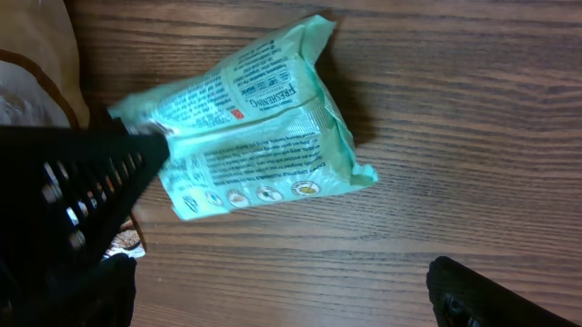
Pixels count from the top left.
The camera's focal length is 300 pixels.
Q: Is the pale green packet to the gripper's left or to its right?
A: left
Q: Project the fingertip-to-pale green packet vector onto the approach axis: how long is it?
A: 2.0 in
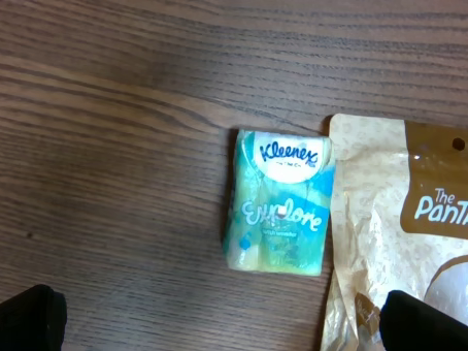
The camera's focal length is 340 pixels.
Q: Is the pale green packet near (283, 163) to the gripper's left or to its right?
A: right
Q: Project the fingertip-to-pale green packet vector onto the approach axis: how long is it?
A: 3.4 in
